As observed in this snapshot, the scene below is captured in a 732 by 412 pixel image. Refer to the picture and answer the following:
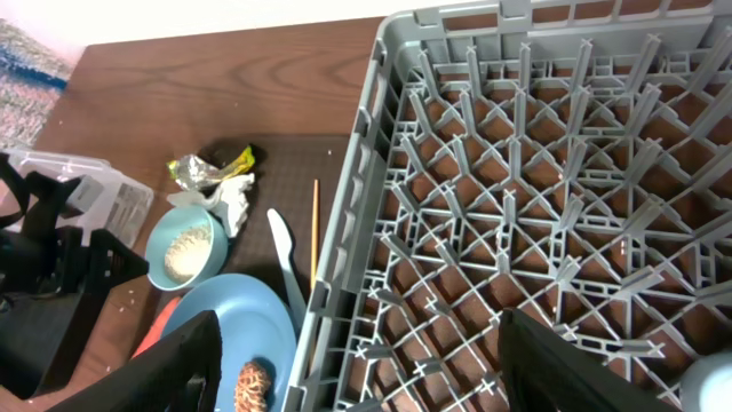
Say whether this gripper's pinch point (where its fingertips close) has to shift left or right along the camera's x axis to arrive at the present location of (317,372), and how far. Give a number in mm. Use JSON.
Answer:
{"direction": "left", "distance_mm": 44}

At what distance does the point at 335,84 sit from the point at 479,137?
24.4cm

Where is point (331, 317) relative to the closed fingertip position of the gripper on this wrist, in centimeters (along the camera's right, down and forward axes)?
(-3.2, 8.0, 28.1)

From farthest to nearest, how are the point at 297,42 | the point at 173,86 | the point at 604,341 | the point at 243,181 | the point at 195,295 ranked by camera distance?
1. the point at 173,86
2. the point at 297,42
3. the point at 243,181
4. the point at 195,295
5. the point at 604,341

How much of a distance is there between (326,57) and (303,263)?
1.085 feet

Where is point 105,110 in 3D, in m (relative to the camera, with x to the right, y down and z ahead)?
(-0.541, -0.197, 0.775)

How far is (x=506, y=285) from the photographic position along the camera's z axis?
0.379 metres

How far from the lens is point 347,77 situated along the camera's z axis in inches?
22.04

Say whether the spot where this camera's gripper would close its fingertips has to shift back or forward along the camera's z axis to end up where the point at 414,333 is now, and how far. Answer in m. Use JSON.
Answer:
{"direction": "forward", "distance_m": 0.293}

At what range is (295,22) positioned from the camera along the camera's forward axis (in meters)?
0.638

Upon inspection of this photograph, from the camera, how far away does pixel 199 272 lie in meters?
0.472

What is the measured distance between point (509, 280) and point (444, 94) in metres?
0.248

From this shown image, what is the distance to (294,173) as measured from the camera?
1.734 ft

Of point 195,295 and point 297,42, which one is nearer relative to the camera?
point 195,295

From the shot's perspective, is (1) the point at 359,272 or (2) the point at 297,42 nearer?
(1) the point at 359,272

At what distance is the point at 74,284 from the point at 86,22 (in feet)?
2.421

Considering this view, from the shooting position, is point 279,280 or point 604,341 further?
point 279,280

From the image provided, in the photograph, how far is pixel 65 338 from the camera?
535mm

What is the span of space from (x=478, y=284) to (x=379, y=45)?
294 millimetres

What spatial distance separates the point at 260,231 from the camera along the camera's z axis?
0.515 metres

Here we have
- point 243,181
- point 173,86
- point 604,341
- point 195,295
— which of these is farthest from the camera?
point 173,86

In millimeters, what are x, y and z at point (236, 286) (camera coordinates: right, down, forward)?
(-156, 102, 458)

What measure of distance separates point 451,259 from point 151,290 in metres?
0.447

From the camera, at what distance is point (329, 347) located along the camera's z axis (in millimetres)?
380

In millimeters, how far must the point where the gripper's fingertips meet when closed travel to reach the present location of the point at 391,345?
325

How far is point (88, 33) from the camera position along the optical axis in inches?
33.71

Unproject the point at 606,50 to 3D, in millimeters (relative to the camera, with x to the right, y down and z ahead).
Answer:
(267, -167, 401)
